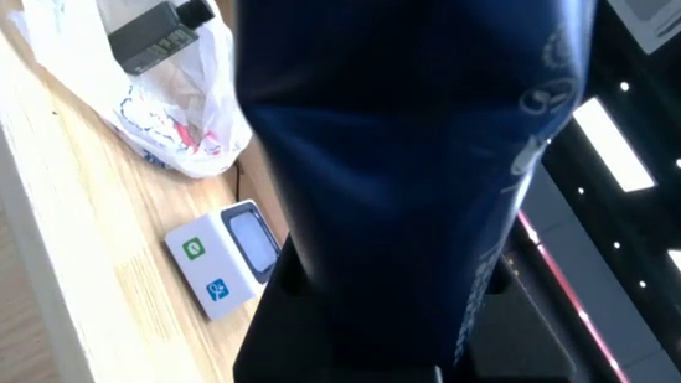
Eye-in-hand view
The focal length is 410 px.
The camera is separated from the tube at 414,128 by 4.7 centimeters.
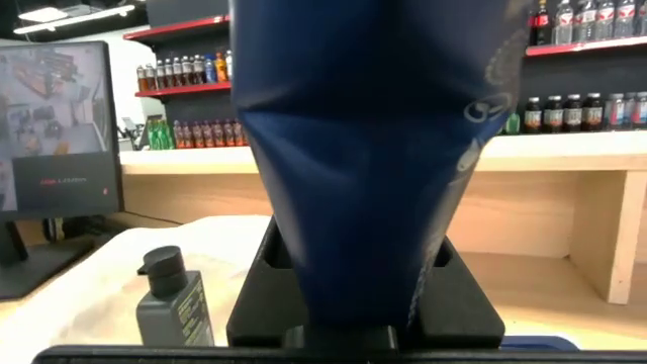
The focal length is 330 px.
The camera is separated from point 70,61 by 50.9 centimeters.
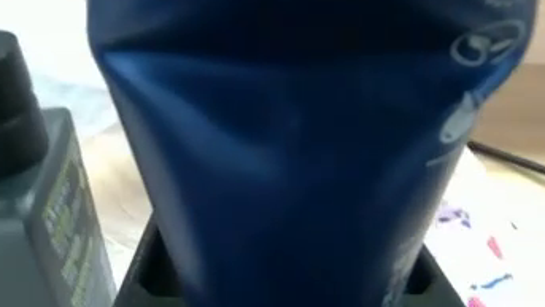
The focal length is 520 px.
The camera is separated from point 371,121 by 4.8 centimeters.
